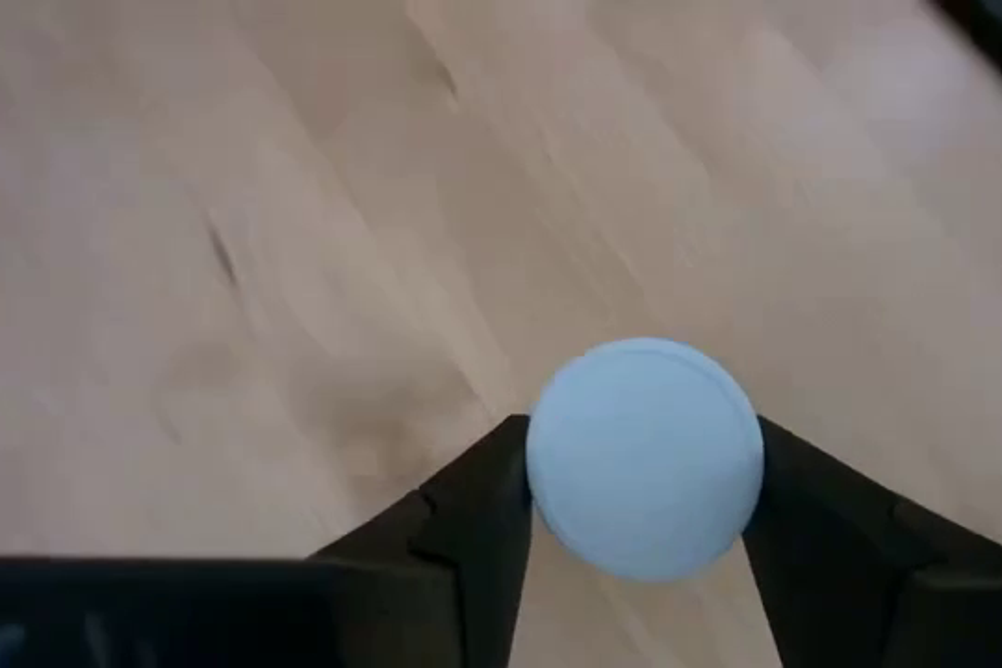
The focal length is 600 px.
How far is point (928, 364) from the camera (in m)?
0.168
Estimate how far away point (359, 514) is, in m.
0.164
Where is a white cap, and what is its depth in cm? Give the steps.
Pixel: (642, 438)
Opposite edges: (644, 338), (644, 579)
Apparent size = 579 − 338 = 241 px
Physical size ≈ 3.6 cm
Depth = focal length × physical size / apparent size = 600 × 3.6 / 241 = 9.0 cm
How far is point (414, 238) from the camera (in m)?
0.180
